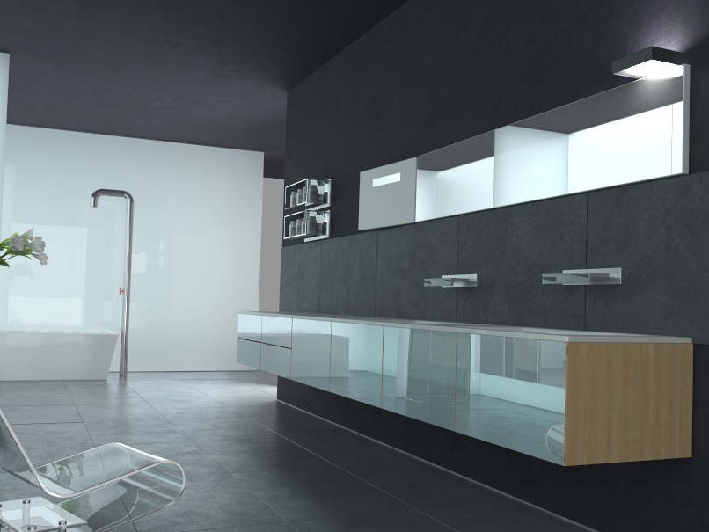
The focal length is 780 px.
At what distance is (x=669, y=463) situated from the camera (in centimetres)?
373

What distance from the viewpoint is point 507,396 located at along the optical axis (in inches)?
146

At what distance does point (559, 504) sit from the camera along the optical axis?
4475 mm

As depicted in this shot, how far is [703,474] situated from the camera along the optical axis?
3.54 meters

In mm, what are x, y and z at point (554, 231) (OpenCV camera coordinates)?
(1190, -204, 4615)

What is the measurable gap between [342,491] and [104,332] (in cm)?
746

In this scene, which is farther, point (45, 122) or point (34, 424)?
point (45, 122)

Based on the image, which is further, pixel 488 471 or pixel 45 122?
pixel 45 122

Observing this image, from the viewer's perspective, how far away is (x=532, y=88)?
16.2ft

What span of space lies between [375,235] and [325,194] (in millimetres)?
1291

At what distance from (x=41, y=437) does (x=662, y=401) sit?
5125 mm

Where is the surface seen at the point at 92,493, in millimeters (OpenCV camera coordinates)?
(-1488, 1296, 4453)

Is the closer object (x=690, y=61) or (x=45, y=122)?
(x=690, y=61)

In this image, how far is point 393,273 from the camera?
21.7ft

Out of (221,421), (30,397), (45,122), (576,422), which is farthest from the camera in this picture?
(45,122)

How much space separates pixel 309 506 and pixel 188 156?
30.8ft

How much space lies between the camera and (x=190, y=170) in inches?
513

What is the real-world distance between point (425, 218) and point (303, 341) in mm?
1441

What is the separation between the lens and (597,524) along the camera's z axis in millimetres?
4174

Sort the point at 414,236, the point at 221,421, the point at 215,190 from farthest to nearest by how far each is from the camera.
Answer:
the point at 215,190 → the point at 221,421 → the point at 414,236

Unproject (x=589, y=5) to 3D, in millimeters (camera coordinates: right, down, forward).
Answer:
(1346, -1489, 4451)

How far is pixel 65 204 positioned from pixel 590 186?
9.86 m

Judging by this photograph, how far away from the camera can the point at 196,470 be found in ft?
18.0
